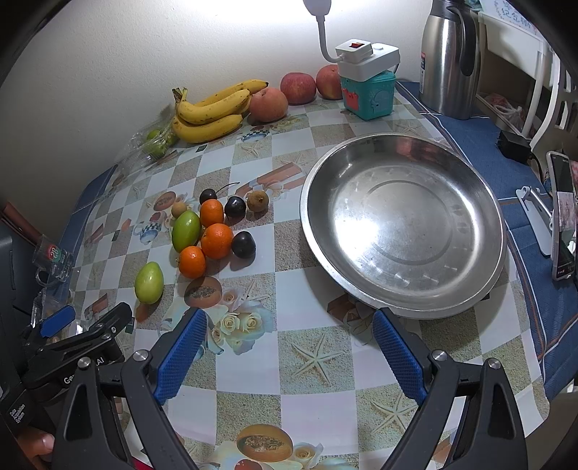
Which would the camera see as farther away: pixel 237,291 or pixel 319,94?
Pixel 319,94 is more distant.
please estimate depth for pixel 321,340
Around 18.8 centimetres.
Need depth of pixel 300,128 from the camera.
33.9 centimetres from the camera.
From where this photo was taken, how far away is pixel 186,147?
Depth: 41.7 centimetres.
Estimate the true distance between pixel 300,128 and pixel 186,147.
I get 25.8 centimetres.
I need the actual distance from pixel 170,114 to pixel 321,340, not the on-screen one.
Approximately 61.2 centimetres.
